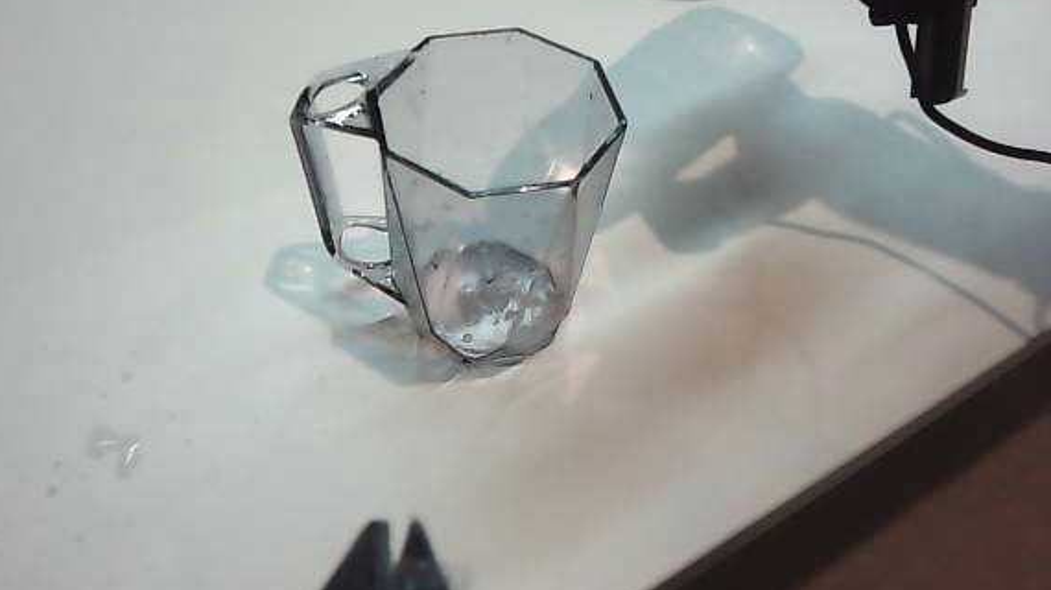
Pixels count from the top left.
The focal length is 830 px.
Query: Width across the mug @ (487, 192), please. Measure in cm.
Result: Somewhere near 10.6 centimetres.
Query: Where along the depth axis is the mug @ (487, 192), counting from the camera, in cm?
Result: Roughly 24.3 centimetres from the viewpoint.
